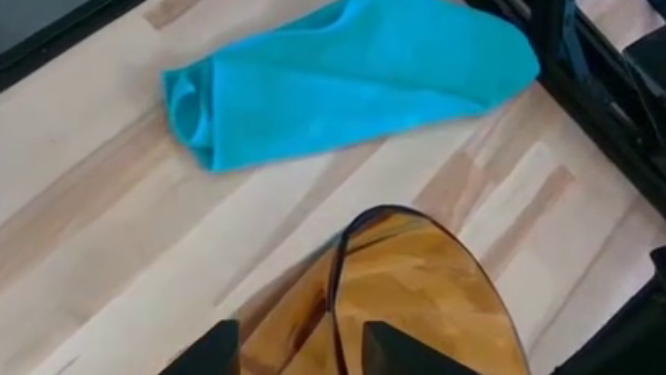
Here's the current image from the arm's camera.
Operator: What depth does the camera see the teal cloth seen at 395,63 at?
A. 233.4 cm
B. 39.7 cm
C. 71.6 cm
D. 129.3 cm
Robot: B.
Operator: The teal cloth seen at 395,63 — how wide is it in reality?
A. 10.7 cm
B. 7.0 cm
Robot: A.
